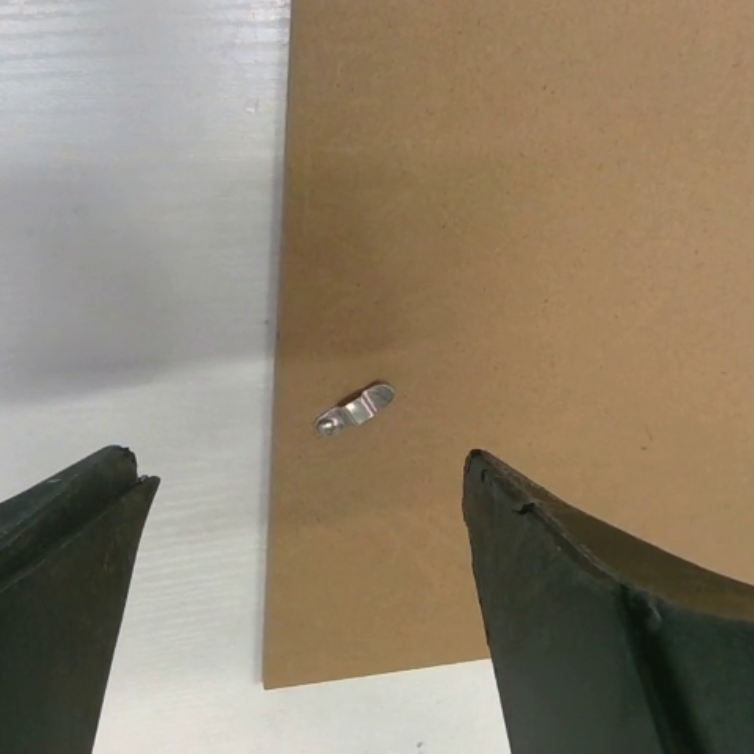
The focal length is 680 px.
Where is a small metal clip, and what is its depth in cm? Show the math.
Pixel: (355, 412)
Endpoints: (317, 433), (393, 389)
Size in the image = √((393 − 317)² + (433 − 389)²) = 88 px
True size ≈ 2.4 cm
Depth = focal length × true size / size in the image = 680 × 2.4 / 88 = 18.5 cm
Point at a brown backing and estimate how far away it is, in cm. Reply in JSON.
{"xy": [636, 203], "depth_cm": 17.6}
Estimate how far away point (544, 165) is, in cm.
16.5
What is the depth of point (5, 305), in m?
0.155
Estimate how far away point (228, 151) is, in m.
0.149
